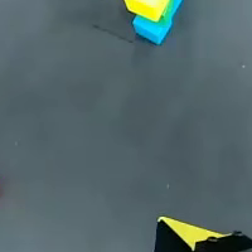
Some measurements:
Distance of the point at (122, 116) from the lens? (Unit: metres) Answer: I'd say 0.286 m.
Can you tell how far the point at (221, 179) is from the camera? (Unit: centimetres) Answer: It's about 26.8 cm away.
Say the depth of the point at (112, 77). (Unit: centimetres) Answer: About 28.9 cm from the camera.
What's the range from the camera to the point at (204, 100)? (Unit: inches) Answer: It's roughly 10.7 in from the lens.
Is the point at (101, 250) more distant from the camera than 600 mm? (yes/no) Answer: no
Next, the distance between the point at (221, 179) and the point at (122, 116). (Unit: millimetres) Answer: I'd say 127 mm.
